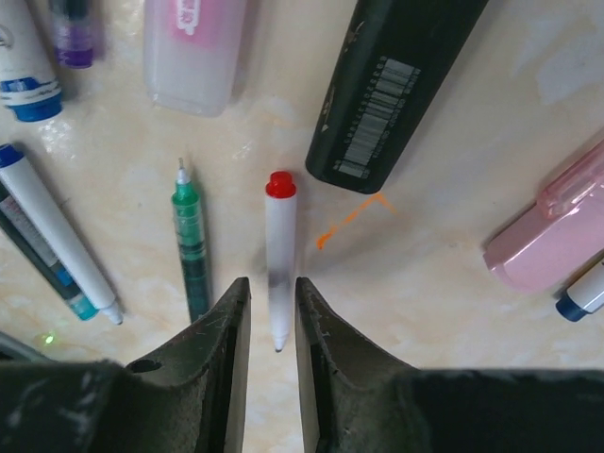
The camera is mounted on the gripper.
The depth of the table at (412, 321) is 0.166 meters.
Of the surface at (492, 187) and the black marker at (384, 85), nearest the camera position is the black marker at (384, 85).
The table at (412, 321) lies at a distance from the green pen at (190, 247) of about 0.093 meters.
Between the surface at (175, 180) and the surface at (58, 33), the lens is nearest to the surface at (58, 33).
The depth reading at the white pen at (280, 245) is 0.137 meters.
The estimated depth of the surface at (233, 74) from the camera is 0.104 meters.
